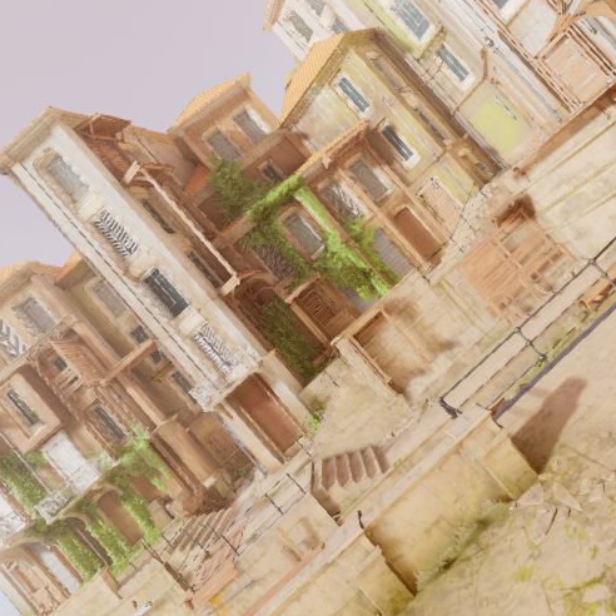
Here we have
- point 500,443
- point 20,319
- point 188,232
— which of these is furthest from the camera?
point 20,319

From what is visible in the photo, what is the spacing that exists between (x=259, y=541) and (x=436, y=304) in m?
11.4

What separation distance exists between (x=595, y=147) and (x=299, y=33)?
27.8 metres

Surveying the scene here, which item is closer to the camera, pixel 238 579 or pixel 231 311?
pixel 238 579

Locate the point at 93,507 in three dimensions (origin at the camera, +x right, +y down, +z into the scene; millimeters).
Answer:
(-12121, 11320, 24025)

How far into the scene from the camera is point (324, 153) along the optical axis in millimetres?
21521

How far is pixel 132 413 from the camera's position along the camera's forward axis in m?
24.0

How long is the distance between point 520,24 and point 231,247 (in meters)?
16.4

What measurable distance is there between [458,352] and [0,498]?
89.0 feet

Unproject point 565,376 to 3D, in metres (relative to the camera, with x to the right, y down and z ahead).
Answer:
(4.65, 1.22, 6.97)

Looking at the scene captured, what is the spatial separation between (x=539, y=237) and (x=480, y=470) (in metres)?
15.0

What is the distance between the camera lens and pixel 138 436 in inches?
951

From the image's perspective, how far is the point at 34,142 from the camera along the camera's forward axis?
20.7m

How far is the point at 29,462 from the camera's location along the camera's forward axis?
2442 cm

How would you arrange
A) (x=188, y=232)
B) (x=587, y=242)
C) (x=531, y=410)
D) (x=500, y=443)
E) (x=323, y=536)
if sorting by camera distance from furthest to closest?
1. (x=188, y=232)
2. (x=587, y=242)
3. (x=323, y=536)
4. (x=531, y=410)
5. (x=500, y=443)

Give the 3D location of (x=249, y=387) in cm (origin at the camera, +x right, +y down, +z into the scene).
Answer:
(-281, 389, 2018)

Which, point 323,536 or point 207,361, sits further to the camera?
point 207,361

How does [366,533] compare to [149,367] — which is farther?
[149,367]

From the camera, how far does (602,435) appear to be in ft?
17.0

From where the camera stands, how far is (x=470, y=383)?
15.2 meters

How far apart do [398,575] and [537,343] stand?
11413 millimetres

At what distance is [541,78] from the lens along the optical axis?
15787 millimetres

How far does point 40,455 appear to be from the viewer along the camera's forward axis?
2441 cm
